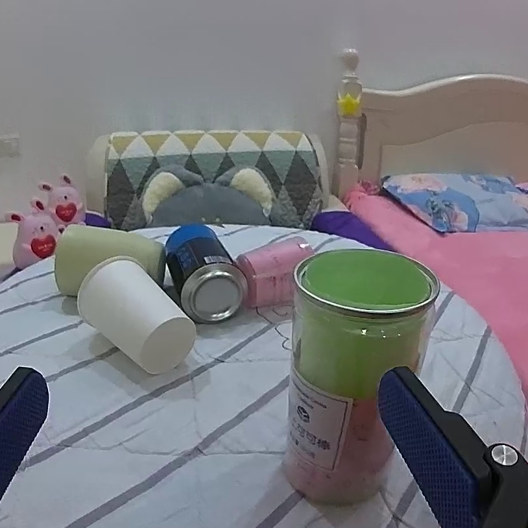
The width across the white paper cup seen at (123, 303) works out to 0.057 meters.
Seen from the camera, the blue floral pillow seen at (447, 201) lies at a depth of 1.064 meters.
